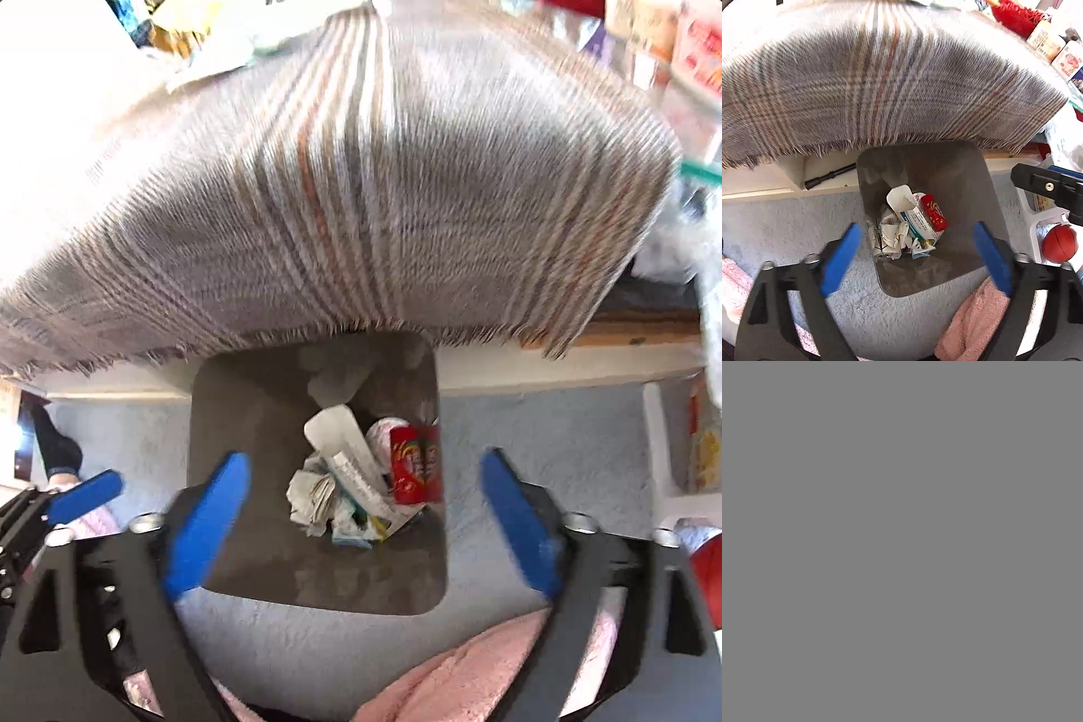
Measure the red ball @ 1059,244 to the grey bin @ 969,194, straight line.
Options: 88.6 centimetres | 43.8 centimetres | 10.7 centimetres | 21.6 centimetres
43.8 centimetres
depth of the grey bin @ 969,194
Options: 28.8 centimetres | 3.3 centimetres | 14.0 centimetres | 6.8 centimetres
28.8 centimetres
checking depth order, the spot at pixel 873,168 or the red ball @ 1059,244 nearer the camera?
Options: the spot at pixel 873,168 | the red ball @ 1059,244
the spot at pixel 873,168
